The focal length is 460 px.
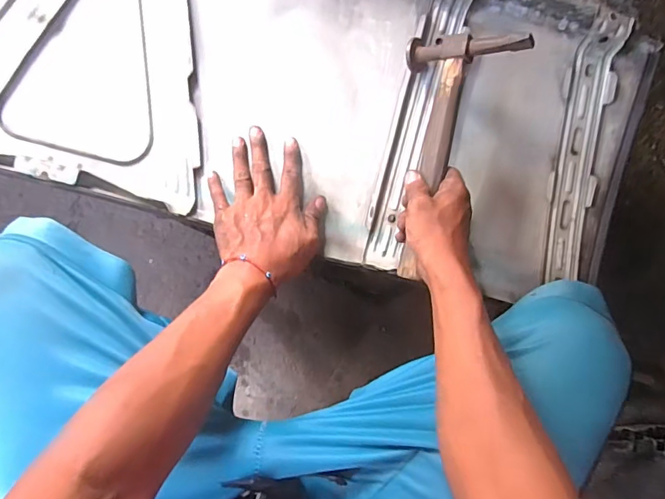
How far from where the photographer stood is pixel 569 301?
0.46m

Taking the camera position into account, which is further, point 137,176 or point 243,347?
point 243,347

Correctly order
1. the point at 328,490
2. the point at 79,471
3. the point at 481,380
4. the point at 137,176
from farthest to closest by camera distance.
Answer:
1. the point at 137,176
2. the point at 328,490
3. the point at 481,380
4. the point at 79,471

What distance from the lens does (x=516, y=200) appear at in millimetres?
593

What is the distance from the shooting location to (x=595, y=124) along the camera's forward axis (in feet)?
1.93

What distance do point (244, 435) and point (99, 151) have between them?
377mm

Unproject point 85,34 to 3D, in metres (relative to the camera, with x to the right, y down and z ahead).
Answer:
(-0.301, -0.261, 0.555)

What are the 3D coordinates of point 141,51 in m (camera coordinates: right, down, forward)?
(-0.233, -0.242, 0.557)

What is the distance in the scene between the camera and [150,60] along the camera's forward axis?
0.56 meters

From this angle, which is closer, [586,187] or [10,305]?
[10,305]

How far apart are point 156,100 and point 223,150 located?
10.0 cm

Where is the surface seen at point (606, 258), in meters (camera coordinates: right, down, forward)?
(0.479, 0.015, 0.796)

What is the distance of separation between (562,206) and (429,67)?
0.814ft

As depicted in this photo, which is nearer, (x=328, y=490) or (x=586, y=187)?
(x=328, y=490)

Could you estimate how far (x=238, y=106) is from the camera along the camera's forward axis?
562 mm

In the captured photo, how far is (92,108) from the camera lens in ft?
1.82

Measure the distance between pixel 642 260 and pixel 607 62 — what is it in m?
0.37

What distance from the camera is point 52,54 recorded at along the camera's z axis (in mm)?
551

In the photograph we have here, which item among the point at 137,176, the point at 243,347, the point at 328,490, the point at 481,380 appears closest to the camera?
the point at 481,380

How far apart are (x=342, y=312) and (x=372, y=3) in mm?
443

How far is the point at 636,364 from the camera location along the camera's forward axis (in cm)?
76.2

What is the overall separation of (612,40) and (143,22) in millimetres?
577

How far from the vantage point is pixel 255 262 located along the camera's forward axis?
1.601ft
